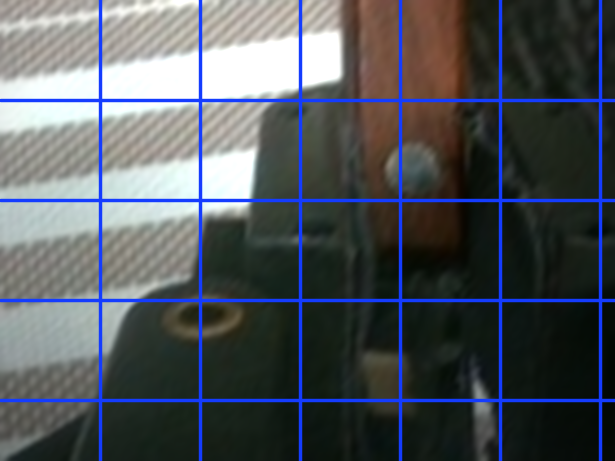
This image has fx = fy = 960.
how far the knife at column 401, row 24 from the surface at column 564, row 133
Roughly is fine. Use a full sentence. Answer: The actual distance between the knife at column 401, row 24 and the surface at column 564, row 133 is close to 19 millimetres.
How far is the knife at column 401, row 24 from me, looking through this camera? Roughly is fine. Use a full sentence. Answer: Along the camera's viewing axis, the knife at column 401, row 24 is 91 millimetres out.
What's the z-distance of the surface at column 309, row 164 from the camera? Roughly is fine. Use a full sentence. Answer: The photo places the surface at column 309, row 164 at a depth of 88 millimetres.
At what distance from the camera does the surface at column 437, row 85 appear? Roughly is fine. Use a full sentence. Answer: The photo places the surface at column 437, row 85 at a depth of 91 millimetres.
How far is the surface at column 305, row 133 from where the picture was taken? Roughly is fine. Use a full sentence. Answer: The surface at column 305, row 133 appears at a camera distance of 94 millimetres.
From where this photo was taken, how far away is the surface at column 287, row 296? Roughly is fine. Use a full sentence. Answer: The camera's distance to the surface at column 287, row 296 comes out to 77 millimetres.
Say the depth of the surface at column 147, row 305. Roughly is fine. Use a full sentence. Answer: The surface at column 147, row 305 appears at a camera distance of 75 millimetres.
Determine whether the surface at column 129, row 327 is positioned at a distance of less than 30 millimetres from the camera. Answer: no
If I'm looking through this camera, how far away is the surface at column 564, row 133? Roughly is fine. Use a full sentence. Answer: The surface at column 564, row 133 has a depth from the camera of 92 millimetres.
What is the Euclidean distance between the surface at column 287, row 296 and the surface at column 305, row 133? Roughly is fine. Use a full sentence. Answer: The real-world distance between the surface at column 287, row 296 and the surface at column 305, row 133 is approximately 22 millimetres.
